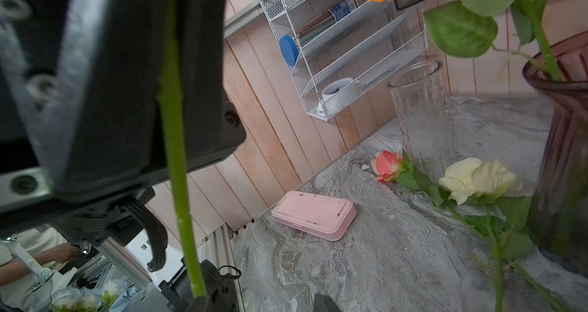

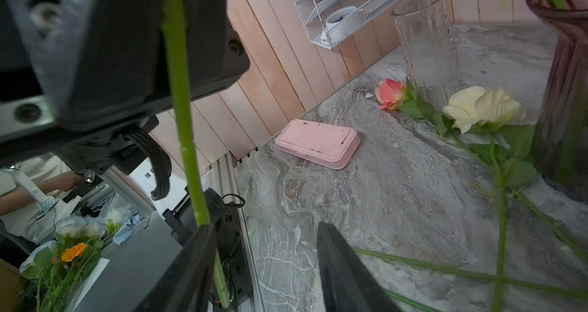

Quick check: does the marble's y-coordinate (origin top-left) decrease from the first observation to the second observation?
yes
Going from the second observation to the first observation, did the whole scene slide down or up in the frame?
down
